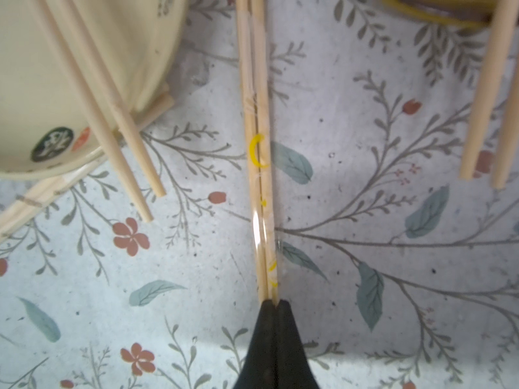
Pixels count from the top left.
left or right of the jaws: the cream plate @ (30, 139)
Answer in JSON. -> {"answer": "left"}
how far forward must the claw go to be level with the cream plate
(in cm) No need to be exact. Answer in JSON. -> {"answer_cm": 3}
